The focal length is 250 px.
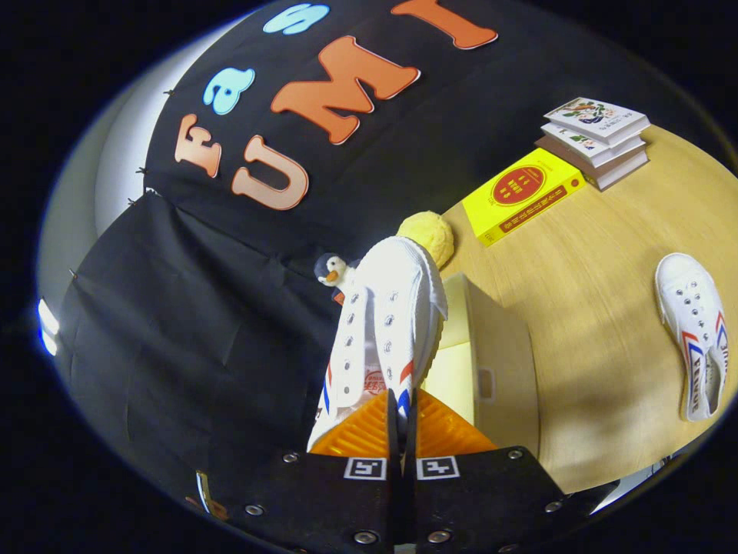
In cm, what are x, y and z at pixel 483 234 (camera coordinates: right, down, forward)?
(22.9, -10.2, 46.5)

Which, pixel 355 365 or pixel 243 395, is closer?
pixel 355 365

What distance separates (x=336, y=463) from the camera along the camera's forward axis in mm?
61

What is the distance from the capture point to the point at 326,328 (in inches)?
46.05

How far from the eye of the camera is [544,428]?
19.2cm

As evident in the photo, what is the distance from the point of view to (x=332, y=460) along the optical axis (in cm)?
6.2

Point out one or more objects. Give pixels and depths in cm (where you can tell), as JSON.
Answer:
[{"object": "small penguin toy", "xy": [333, 273], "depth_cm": 72.8}, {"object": "white canvas shoe", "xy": [381, 323]}, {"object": "yellow plush ball", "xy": [427, 235], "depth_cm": 52.6}, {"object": "table", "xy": [593, 308], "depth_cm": 22.9}, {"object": "yellow book", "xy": [523, 196], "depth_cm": 41.2}, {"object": "pale yellow storage box", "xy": [493, 362], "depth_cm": 19.5}]

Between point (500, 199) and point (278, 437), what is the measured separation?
115.2cm

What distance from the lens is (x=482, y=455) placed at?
0.057 metres

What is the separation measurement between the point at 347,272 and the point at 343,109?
1.876ft

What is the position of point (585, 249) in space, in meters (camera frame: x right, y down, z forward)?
(0.326, -0.054, 0.279)

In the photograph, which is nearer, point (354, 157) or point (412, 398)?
point (412, 398)

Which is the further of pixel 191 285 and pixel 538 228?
pixel 191 285

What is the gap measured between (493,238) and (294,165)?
27.50 inches

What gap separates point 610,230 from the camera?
24.7 centimetres

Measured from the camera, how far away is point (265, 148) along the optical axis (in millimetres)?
722

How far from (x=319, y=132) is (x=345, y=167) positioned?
165mm

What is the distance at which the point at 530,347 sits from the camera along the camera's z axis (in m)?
0.268
